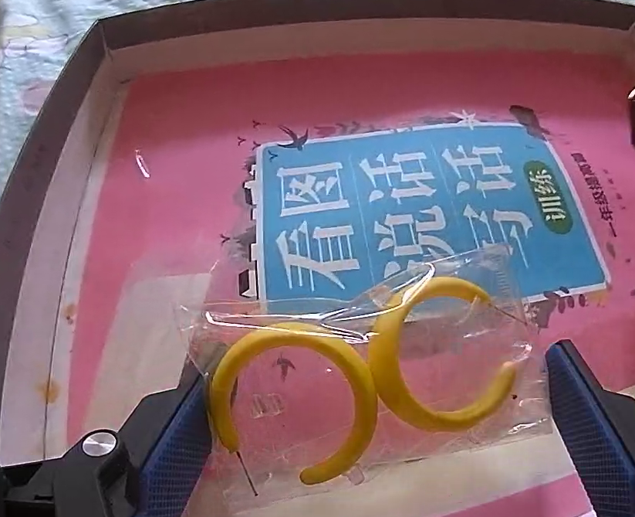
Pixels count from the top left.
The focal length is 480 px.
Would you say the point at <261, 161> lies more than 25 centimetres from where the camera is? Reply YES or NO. NO.
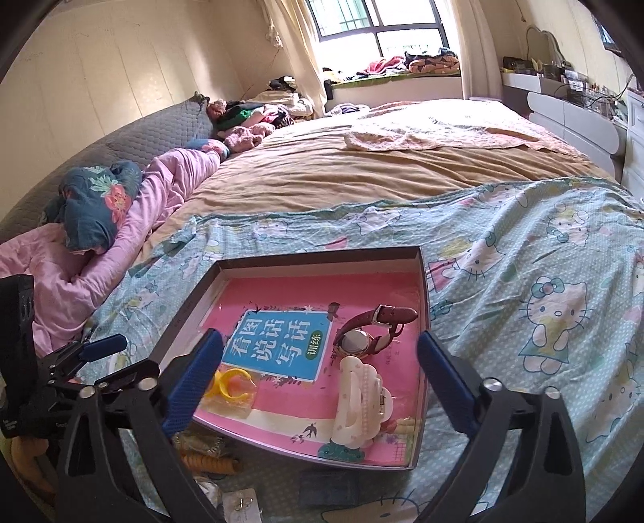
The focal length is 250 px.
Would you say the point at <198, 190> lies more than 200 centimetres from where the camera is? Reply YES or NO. NO.
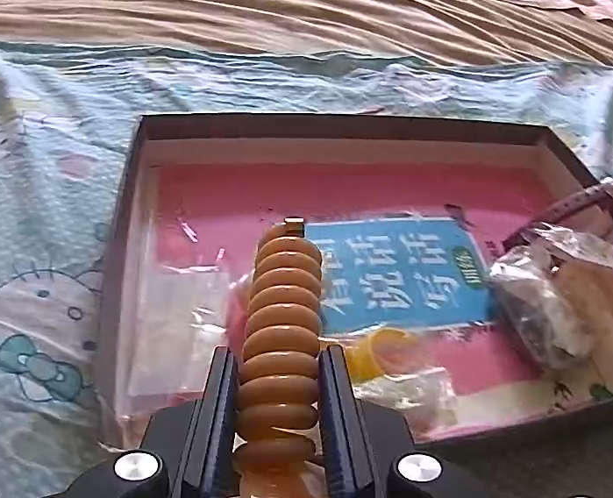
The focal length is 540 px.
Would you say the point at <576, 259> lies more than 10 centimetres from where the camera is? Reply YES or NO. YES.
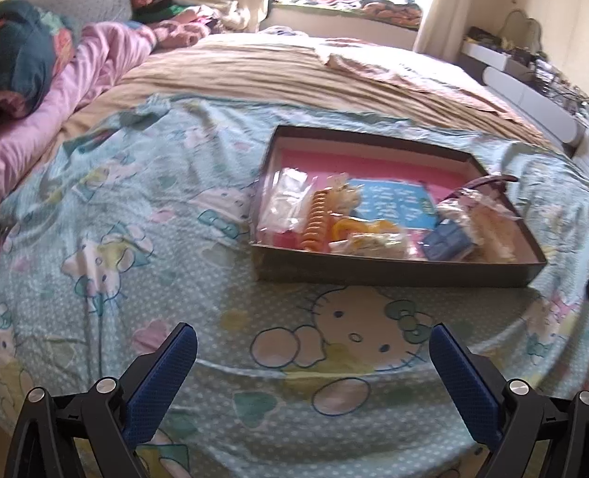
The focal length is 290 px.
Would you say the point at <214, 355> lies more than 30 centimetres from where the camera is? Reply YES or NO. NO.
